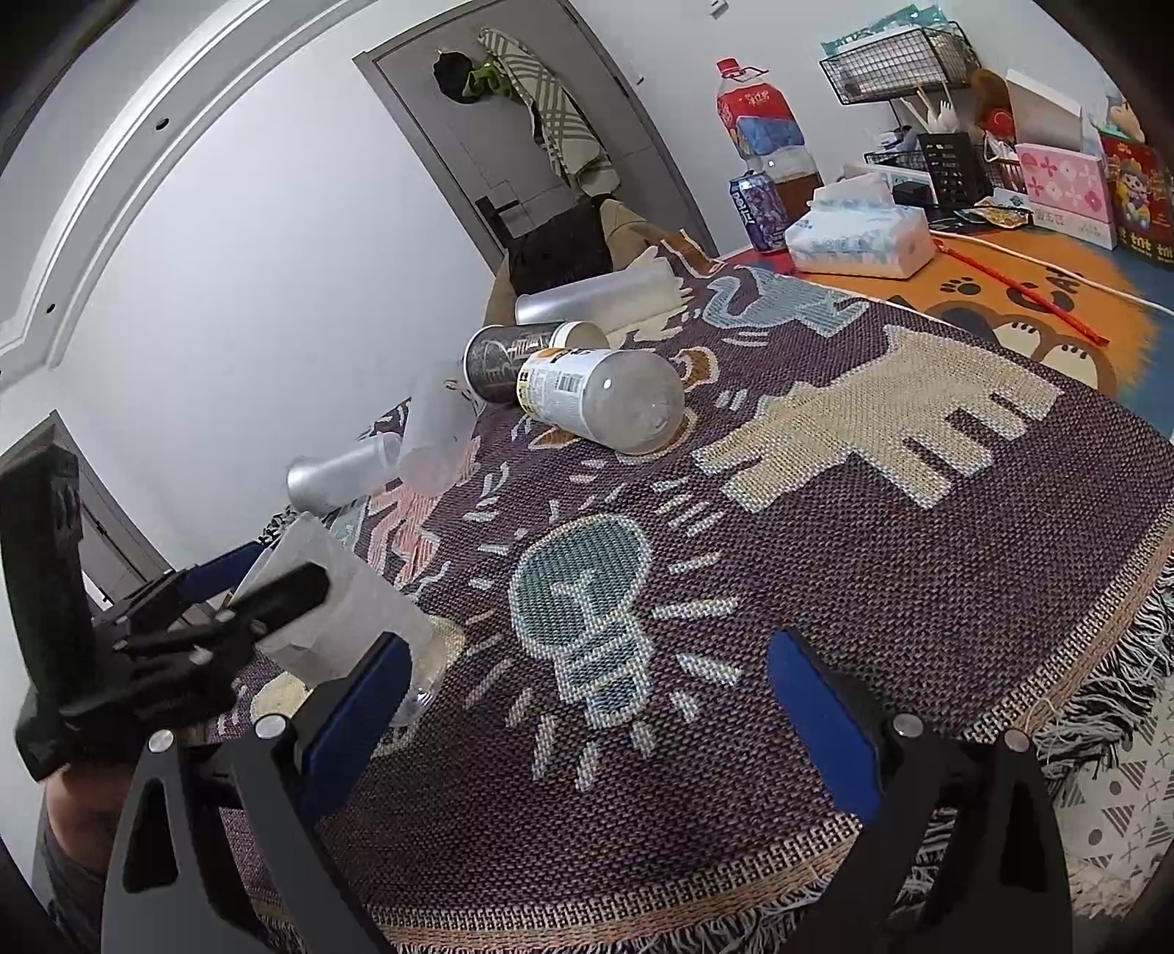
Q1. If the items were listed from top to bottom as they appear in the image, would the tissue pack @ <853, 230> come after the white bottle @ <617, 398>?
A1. no

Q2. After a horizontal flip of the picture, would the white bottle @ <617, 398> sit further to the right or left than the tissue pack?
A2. right

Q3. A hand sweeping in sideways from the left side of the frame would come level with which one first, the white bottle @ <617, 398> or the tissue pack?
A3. the white bottle

